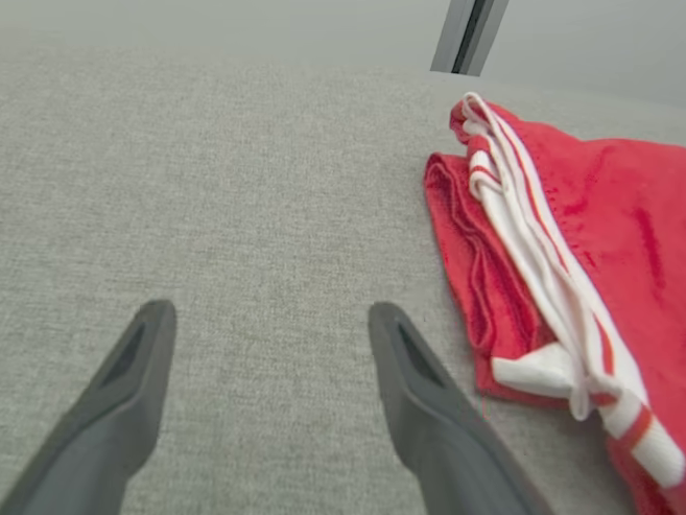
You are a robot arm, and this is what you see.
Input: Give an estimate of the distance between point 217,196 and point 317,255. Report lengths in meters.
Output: 0.052 m
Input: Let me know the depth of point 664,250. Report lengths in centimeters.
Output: I'd say 19.5 cm.
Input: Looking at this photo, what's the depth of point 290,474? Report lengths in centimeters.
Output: Estimated at 13.1 cm.
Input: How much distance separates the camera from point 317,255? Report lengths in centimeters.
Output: It's 19.4 cm away.
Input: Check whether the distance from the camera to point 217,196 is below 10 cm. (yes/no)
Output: No
